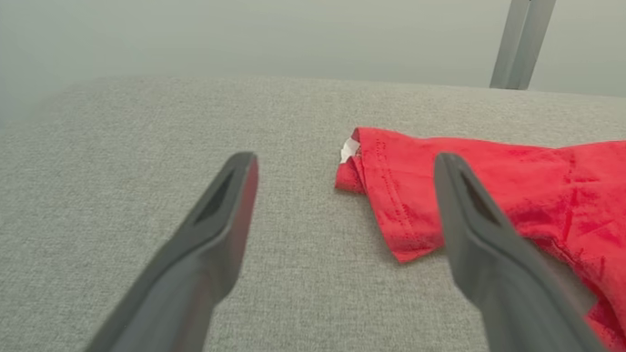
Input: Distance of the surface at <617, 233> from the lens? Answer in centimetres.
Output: 23.7 centimetres
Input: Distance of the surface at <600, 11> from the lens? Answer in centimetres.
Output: 70.0 centimetres
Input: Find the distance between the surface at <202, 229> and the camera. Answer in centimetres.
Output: 8.2 centimetres
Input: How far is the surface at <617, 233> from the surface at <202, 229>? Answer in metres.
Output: 0.243 metres
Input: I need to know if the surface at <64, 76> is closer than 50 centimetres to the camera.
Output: no
